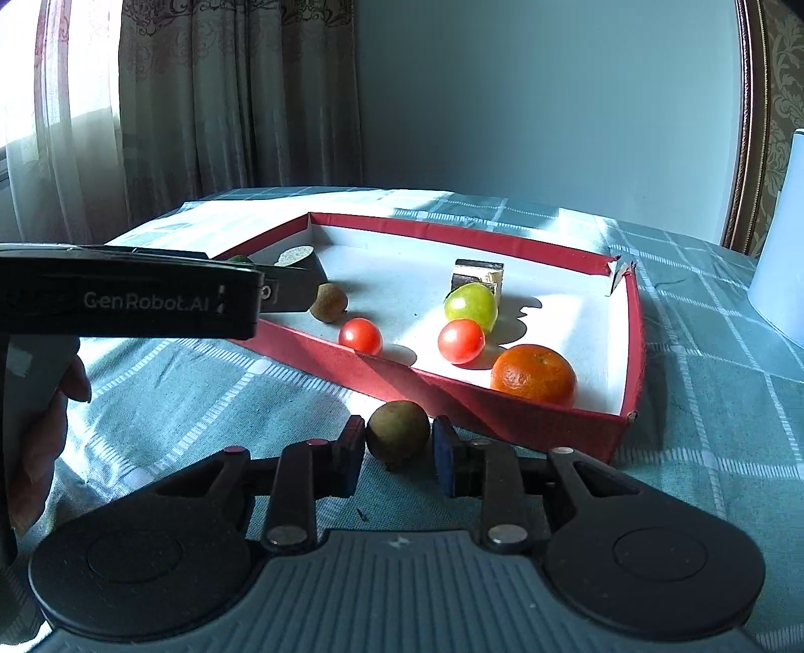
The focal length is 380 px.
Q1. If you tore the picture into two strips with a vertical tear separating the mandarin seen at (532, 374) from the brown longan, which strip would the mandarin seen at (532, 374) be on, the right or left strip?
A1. Right

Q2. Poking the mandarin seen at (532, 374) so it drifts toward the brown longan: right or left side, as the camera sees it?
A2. Right

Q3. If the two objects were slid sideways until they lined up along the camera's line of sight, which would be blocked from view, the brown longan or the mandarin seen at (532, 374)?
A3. The brown longan

